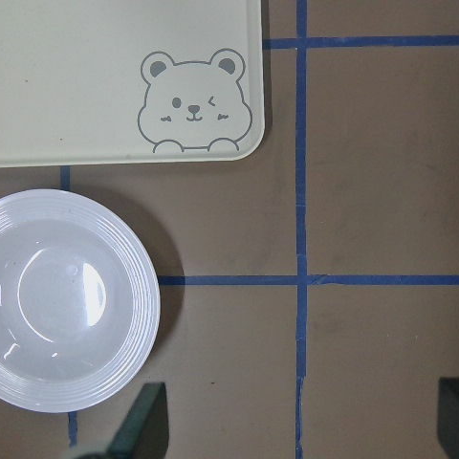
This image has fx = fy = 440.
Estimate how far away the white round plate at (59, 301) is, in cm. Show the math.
Actual size ≈ 22.3 cm
Edge pixels: (59, 190), (59, 411)
Apparent size = 411 − 190 = 221 px
Distance = focal length × actual size ÷ apparent size = 440 × 22.3 ÷ 221 = 44.4 cm
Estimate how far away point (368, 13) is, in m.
0.43
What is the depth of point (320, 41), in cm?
43.9
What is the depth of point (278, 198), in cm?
45.1
